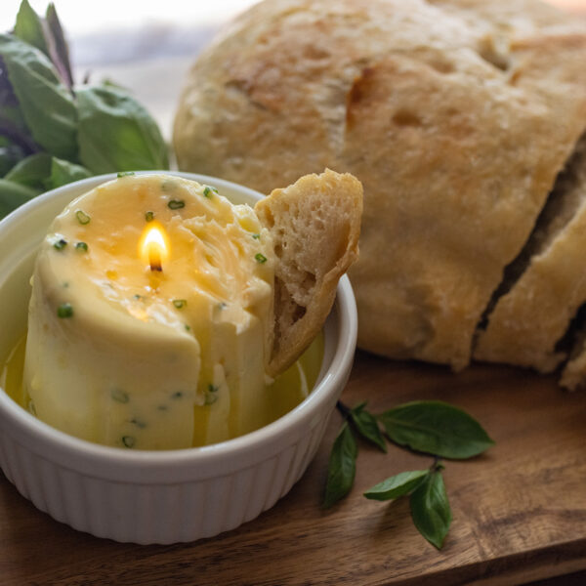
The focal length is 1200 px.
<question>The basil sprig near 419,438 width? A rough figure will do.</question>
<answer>5 cm</answer>
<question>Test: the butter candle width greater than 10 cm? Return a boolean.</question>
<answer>False</answer>
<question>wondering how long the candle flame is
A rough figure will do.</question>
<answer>1 cm</answer>
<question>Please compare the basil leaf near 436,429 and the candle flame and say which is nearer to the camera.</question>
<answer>The candle flame</answer>
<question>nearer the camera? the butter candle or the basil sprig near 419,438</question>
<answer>The butter candle</answer>
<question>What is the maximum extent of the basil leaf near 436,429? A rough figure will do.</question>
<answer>3 cm</answer>
